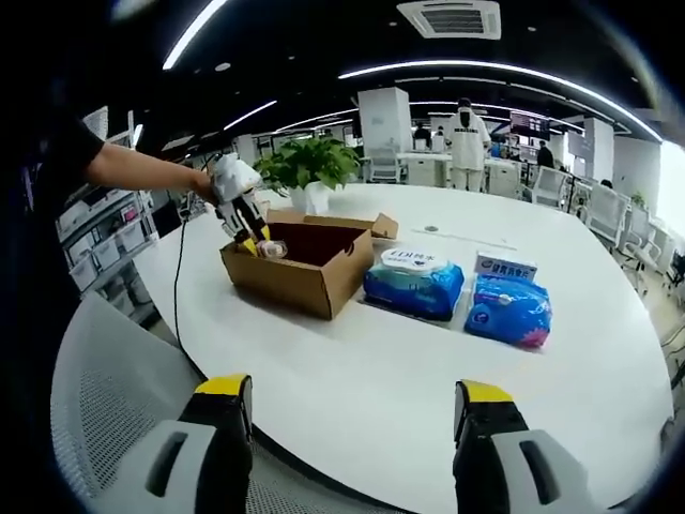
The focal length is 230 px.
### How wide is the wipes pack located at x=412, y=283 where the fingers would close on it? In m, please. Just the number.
0.100

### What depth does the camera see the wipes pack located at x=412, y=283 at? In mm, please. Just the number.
322

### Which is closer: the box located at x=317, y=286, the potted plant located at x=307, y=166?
box

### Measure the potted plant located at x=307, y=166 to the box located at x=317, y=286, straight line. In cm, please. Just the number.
55.3

